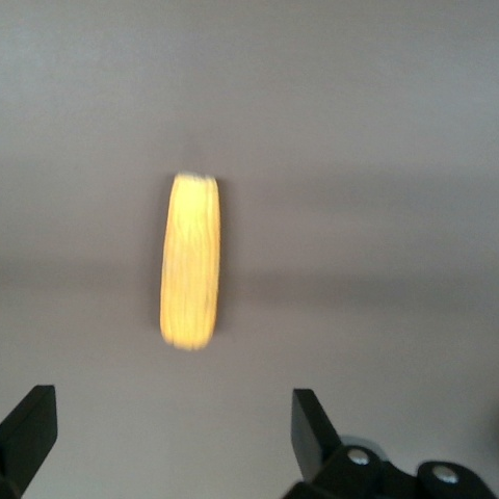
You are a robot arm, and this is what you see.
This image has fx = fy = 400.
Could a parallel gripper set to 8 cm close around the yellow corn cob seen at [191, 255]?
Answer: Yes
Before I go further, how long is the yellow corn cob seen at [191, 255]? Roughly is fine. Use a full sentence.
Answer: The true length of the yellow corn cob seen at [191, 255], not its pixel size, is 16 cm.
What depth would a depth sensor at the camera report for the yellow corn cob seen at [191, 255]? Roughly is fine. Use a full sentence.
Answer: In camera coordinates, the yellow corn cob seen at [191, 255] has a depth of 33 cm.
